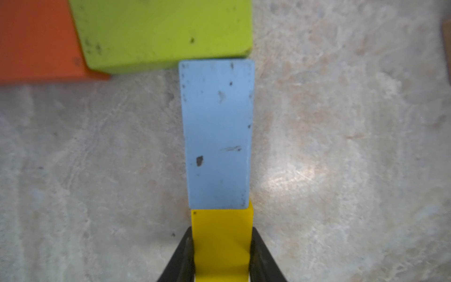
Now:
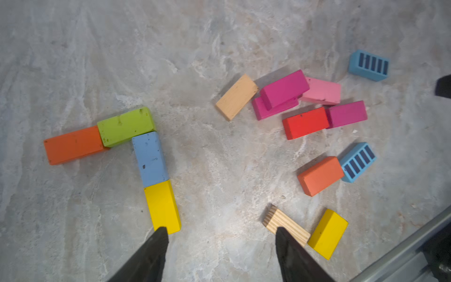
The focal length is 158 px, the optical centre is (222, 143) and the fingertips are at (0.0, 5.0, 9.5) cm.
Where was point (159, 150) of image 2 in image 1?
[251, 124]
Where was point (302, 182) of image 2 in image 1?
out of view
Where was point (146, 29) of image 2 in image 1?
out of view
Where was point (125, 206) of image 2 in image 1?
[140, 218]
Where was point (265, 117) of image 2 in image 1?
out of view
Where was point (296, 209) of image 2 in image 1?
out of view
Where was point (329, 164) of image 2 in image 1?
out of view
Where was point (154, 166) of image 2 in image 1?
[226, 163]
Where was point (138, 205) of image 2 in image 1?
[167, 221]
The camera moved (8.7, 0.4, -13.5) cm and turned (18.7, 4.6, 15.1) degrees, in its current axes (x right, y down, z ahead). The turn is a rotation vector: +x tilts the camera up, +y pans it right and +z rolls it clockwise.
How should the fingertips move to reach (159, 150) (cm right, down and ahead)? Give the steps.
Match in image 1: (251, 124)
Lens distortion: small
With the camera's turn undone = (251, 124) rotated by (-18.7, -4.6, -15.1) degrees = (239, 170)
Parallax in x = 239 − 159 = 80 px
Pixels from centre = 239 − 222 = 17 px
Depth = (focal length × move right − pixels from centre × move ahead) / parallax = (158 × 8.7 − 17 × (-13.5)) / 80 = (1374.6 − (-229.5)) / 80 = 1604.1 / 80 = 20.1 cm
Right of the camera = (x − centre x) × depth / focal length = (159 − 222) × 20.1 / 158 = -8.0 cm
Down from the camera = (y − centre y) × depth / focal length = (150 − 143) × 20.1 / 158 = 0.9 cm
From the fingertips = (right, down, depth) − fingertips = (-8.0, 0.9, 20.1) − (0.0, 5.0, 9.5) = (-8.0, -4.1, 10.6) cm
If I closed now, would that point be between the fingertips? no
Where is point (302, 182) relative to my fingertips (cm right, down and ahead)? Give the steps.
Match in image 1: out of view, so can't triangulate
Depth ≈ 22.8 cm
Right of the camera ≈ 11.6 cm
Down from the camera ≈ 5.3 cm
From the fingertips = (right, down, depth) − fingertips = (11.6, 5.3, 22.8) − (0.0, 5.0, 9.5) = (11.6, 0.3, 13.3) cm
If I closed now, would that point be between the fingertips? no
